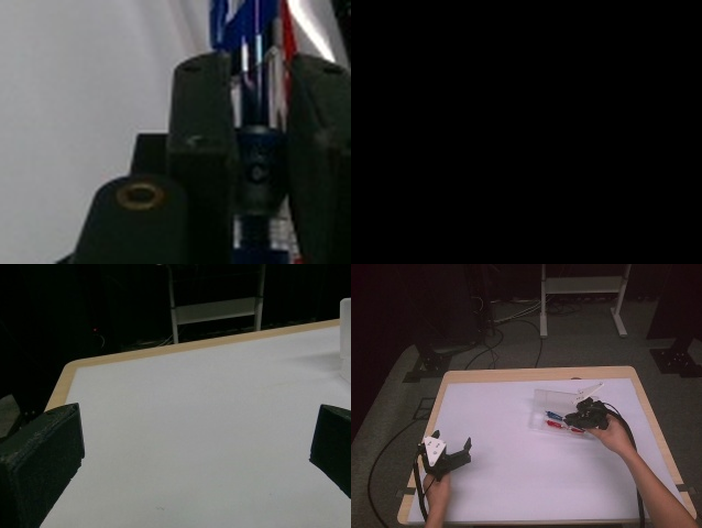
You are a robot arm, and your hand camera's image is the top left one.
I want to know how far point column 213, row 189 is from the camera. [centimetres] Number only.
8
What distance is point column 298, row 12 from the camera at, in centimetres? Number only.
20
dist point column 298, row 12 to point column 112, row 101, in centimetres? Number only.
7
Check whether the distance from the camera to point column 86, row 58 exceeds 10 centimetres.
Yep.
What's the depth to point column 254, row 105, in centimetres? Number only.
10
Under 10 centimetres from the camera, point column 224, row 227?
Yep.
